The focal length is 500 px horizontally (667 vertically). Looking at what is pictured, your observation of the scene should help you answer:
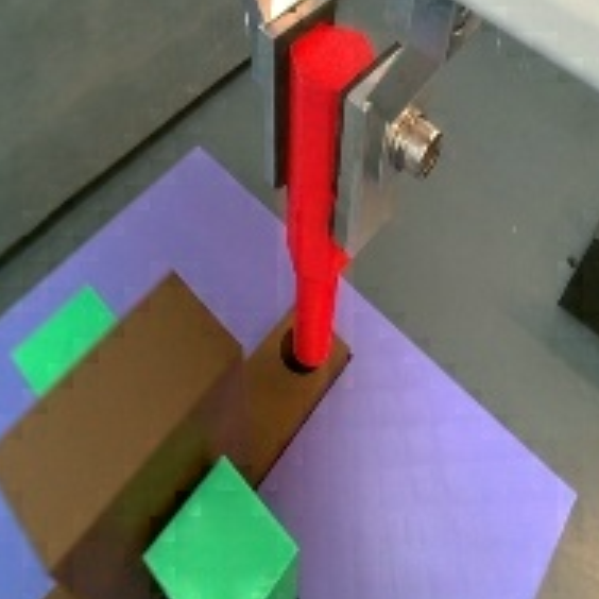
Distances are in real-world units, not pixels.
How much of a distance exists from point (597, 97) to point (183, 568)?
0.431m

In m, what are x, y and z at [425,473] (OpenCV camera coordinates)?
(0.051, 0.053, 0.203)

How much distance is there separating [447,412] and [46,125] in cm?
28.0

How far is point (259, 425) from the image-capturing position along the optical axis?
0.201m

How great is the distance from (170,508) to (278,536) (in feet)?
0.106

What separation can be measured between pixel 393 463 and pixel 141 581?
0.338ft

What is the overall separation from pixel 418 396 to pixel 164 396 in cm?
12.7

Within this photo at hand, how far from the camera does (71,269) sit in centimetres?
24.3

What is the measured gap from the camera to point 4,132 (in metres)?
0.308

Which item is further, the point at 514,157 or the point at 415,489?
the point at 514,157

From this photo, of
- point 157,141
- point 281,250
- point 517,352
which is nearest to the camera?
point 281,250

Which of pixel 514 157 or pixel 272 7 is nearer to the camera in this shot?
pixel 272 7

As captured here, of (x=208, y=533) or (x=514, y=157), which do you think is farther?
(x=514, y=157)

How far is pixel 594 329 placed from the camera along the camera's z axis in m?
0.302

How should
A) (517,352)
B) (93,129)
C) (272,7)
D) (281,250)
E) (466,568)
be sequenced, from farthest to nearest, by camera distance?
(93,129)
(517,352)
(281,250)
(466,568)
(272,7)

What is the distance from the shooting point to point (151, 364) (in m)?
0.131

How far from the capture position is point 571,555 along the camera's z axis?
0.243 meters

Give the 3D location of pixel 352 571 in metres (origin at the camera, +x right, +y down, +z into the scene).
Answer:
(0.019, 0.076, 0.185)

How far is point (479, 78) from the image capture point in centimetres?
41.6

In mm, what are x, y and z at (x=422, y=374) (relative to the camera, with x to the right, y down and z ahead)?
(55, 25, 224)

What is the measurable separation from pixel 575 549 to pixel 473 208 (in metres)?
0.173

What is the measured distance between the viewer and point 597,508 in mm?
254

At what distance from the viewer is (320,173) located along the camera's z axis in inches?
5.04
